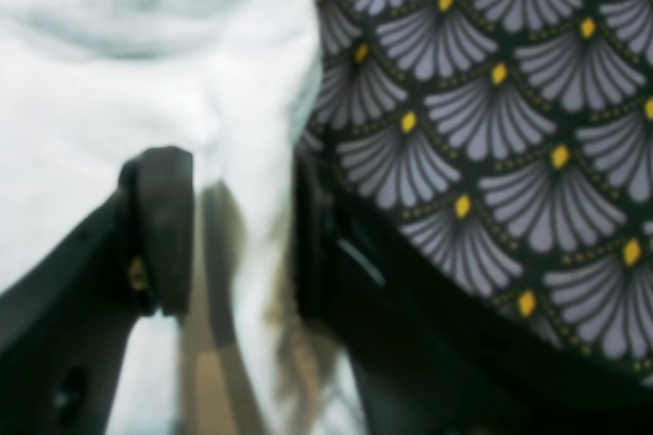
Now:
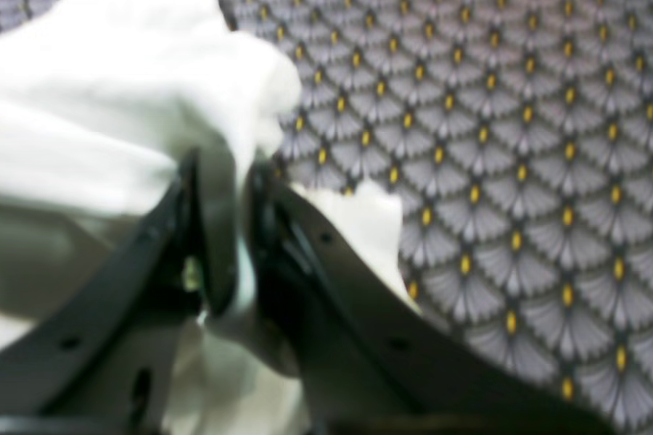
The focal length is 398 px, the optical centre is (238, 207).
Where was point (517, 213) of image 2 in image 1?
out of view
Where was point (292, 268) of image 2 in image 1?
on the gripper
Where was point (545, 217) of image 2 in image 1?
out of view
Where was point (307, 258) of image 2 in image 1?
on the gripper
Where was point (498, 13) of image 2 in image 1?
out of view
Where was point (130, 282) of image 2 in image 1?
on the gripper
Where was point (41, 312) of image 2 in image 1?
out of view
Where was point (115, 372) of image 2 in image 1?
on the gripper
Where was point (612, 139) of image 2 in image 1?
out of view
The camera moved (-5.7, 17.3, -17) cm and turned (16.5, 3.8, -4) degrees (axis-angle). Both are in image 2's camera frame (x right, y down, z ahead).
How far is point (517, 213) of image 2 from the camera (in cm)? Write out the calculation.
Same point in image 1: out of view, so can't triangulate
Depth by eye ~ 19.0 cm
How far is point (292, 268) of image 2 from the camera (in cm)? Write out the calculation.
Same point in image 1: it moves with the camera, so can't triangulate
Depth by eye ~ 8.6 cm
